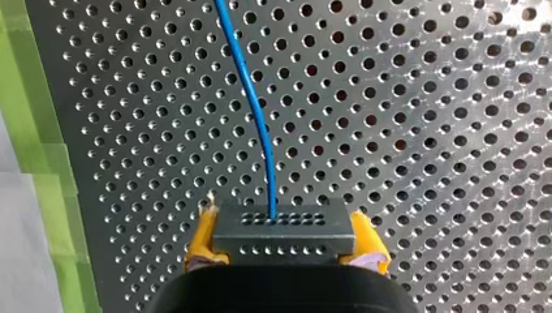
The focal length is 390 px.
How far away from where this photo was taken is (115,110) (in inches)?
12.49

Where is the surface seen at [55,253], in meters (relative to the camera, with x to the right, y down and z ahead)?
(-0.210, 0.081, 0.373)

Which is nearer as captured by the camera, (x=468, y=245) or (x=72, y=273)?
(x=468, y=245)

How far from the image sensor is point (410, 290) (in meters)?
0.322

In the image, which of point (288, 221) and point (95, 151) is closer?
point (288, 221)

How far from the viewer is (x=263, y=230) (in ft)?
0.369

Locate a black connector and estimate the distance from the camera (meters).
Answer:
(283,239), 0.110 meters

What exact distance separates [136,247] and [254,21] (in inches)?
8.69

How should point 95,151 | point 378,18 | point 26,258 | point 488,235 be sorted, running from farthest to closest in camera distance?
point 26,258, point 95,151, point 488,235, point 378,18

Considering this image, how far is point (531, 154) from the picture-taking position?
276 mm

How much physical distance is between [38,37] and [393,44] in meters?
0.271

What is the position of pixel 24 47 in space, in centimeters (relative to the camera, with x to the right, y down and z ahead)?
(-20.3, -9.6, 31.4)

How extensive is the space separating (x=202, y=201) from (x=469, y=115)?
0.708 feet

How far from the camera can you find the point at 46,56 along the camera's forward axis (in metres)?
0.313

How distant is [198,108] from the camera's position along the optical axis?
305mm

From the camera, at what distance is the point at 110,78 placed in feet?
1.016

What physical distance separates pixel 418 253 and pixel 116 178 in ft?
0.849

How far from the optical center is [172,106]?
30.8 centimetres

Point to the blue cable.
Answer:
(257, 118)
